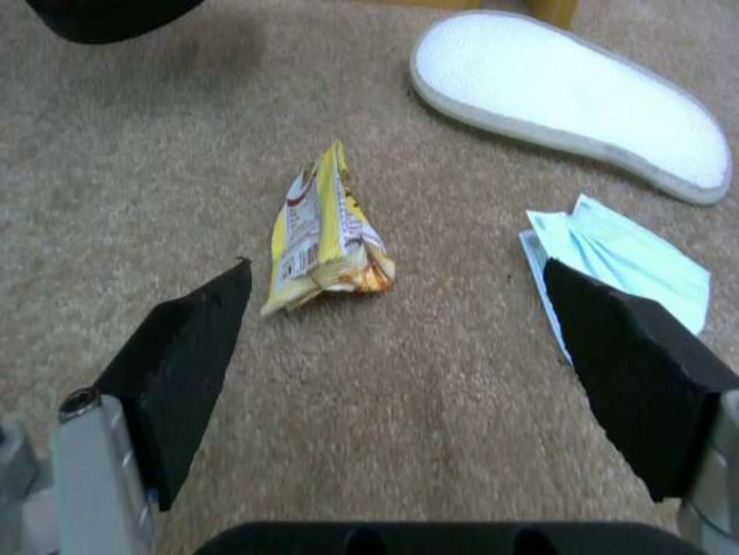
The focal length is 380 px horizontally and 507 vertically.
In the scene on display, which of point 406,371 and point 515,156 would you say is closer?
point 406,371

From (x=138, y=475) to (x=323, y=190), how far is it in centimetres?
16.3

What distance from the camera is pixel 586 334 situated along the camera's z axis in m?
0.103

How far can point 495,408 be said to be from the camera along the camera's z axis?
188 millimetres

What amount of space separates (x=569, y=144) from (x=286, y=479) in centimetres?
27.7

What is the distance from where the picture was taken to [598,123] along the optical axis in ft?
0.983

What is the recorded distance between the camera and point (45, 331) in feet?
0.617

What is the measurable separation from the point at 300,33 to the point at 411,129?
6.44 inches

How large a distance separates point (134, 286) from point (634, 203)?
349 millimetres

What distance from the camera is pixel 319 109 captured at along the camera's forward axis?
0.317 metres

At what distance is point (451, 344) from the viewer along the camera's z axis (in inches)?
8.10

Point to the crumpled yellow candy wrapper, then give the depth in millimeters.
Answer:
(323, 231), 201 millimeters

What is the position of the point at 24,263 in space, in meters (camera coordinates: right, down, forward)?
(-0.193, -0.006, 0.208)

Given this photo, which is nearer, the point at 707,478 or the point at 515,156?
the point at 707,478

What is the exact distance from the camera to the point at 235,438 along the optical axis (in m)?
0.171

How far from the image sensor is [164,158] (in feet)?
0.872

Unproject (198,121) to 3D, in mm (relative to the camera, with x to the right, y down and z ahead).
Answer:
(-135, -92, 293)

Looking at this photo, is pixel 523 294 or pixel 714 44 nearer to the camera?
pixel 523 294
